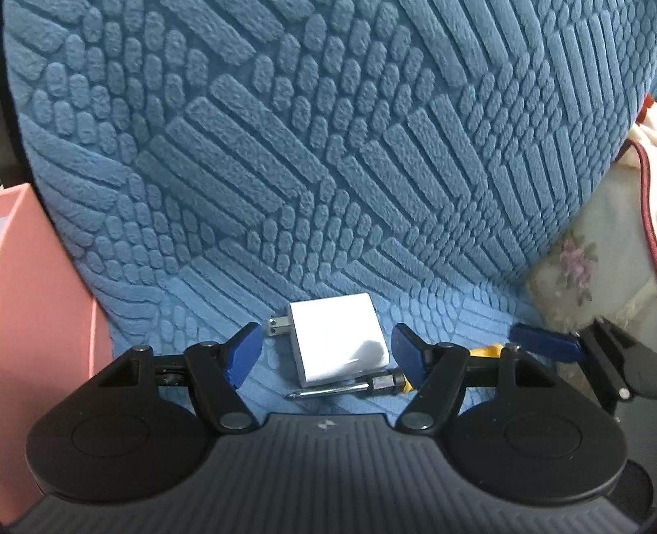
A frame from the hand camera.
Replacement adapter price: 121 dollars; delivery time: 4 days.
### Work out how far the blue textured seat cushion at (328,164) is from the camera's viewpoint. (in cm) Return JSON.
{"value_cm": 14.1}

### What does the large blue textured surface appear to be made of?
Soft fabric

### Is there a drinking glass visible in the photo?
No

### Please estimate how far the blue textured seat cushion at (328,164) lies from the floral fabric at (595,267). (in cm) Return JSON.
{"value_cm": 25.1}

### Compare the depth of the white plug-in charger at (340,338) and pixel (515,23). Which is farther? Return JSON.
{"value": "white plug-in charger at (340,338)"}

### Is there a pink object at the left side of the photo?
Yes

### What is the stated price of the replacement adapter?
The stated price of the replacement adapter is 121 dollars.

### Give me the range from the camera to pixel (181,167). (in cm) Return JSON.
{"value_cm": 12.4}

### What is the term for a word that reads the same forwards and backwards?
A palindrome

